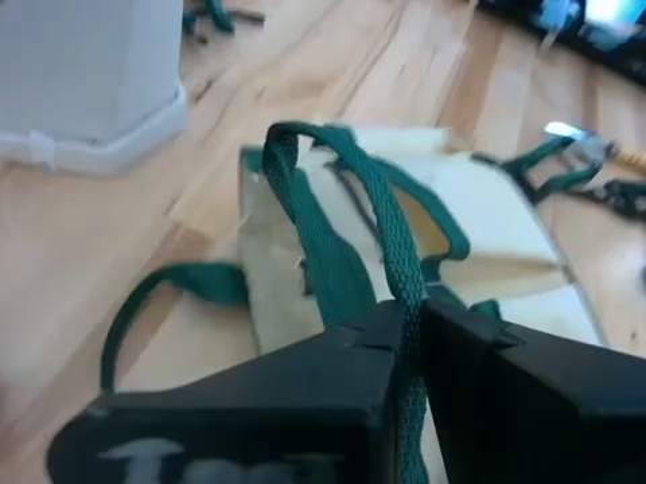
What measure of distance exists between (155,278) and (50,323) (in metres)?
0.053

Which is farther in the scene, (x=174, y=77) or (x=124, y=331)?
(x=174, y=77)

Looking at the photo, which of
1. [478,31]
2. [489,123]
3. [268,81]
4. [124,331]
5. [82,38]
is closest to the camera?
[82,38]

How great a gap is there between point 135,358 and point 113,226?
0.084 metres

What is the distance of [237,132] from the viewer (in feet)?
1.100

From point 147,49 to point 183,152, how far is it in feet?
0.264

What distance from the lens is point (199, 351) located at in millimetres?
243

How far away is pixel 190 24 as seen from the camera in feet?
1.236

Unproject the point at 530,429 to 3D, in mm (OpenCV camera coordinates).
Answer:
(21, 19, 41)

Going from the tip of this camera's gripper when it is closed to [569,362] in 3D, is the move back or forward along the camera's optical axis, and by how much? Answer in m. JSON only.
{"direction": "back", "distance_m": 0.054}

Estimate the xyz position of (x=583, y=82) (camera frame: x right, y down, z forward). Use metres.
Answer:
(0.321, -0.197, 0.504)

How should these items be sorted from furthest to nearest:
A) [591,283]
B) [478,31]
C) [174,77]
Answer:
[478,31], [591,283], [174,77]

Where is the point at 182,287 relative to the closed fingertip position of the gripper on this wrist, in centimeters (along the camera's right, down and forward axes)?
(-10.1, 0.6, 14.9)

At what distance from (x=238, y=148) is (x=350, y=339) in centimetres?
27.6

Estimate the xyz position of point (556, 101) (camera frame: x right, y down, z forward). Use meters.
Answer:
(0.264, -0.159, 0.466)

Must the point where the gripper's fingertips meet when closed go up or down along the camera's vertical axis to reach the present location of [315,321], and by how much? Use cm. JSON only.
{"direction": "down", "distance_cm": 2.3}

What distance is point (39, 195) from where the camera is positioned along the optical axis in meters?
0.274

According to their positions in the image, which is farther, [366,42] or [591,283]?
[366,42]

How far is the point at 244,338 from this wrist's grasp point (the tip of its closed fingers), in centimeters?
16.2

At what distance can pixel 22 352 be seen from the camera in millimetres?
226

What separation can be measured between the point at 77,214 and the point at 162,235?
49 millimetres

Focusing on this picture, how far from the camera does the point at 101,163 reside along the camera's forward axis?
27.9cm

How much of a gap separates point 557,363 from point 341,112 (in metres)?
0.345

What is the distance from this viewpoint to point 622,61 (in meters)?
0.523

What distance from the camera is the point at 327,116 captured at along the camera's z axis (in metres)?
0.368

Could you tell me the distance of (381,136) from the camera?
0.355m

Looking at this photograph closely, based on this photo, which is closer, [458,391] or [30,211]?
[458,391]
